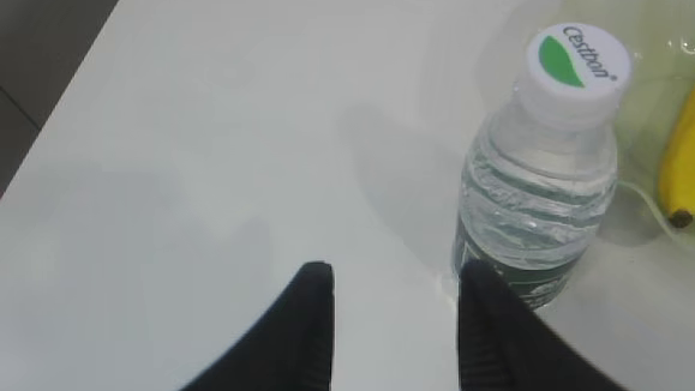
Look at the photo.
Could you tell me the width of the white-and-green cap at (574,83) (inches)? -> approx. 1.1 in
